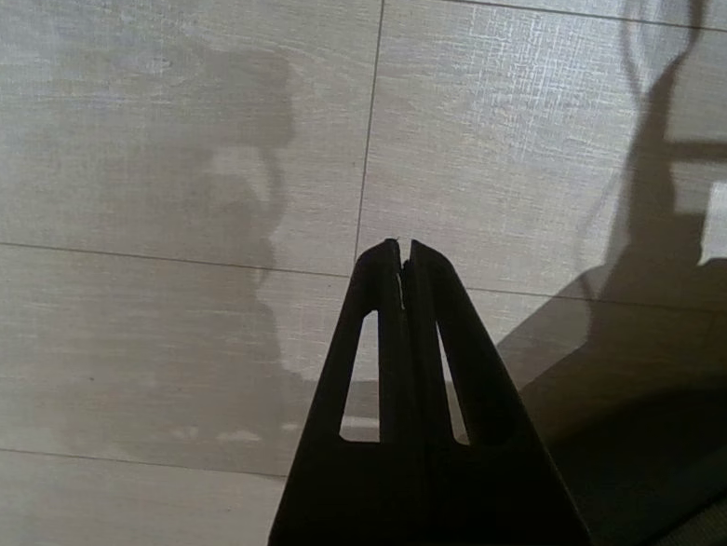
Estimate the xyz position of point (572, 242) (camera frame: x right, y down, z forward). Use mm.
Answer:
(153, -22, 448)

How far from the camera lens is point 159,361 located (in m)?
0.486

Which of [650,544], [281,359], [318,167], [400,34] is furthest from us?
[281,359]

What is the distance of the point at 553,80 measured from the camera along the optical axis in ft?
1.325

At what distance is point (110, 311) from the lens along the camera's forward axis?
469 millimetres

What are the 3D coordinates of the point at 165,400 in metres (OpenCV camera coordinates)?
(-0.166, 0.106, 0.501)

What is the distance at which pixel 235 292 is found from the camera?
46.2 centimetres

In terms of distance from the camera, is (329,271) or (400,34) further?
(329,271)

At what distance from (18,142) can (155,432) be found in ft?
0.840

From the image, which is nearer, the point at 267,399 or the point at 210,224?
the point at 210,224

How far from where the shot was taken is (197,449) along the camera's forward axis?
520mm

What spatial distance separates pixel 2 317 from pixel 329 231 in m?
0.272

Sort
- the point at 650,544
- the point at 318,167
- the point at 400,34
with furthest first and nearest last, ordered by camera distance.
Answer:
the point at 318,167 > the point at 400,34 > the point at 650,544

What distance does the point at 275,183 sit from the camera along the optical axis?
0.430m

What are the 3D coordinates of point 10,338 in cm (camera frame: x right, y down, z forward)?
(-28.5, 5.3, 48.0)

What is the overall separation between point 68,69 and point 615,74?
1.187 ft

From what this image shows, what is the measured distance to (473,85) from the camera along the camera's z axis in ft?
1.328

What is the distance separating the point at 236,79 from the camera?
403 mm

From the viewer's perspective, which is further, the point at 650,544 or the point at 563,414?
the point at 563,414

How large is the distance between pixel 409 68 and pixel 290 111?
0.083 m

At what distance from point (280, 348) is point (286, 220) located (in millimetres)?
106

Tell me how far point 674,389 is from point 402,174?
288mm

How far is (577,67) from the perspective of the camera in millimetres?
401
